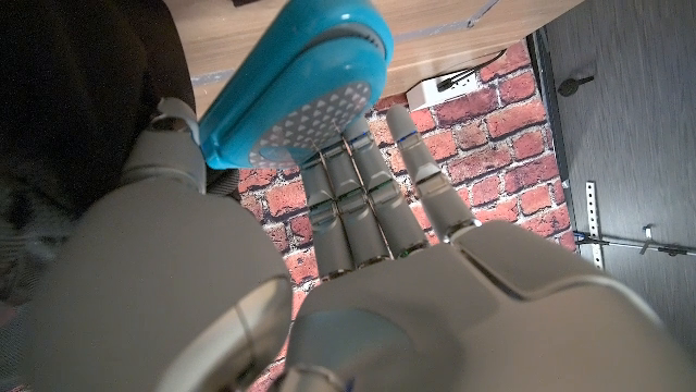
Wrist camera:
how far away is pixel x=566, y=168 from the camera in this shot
~152.5 centimeters
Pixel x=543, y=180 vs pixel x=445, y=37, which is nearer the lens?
pixel x=445, y=37
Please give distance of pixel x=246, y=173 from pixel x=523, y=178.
~68.6 centimeters
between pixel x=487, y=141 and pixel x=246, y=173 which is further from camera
pixel x=487, y=141
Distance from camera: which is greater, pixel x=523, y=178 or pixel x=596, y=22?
pixel x=596, y=22
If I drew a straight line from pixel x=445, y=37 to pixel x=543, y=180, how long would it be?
~52.4 centimeters
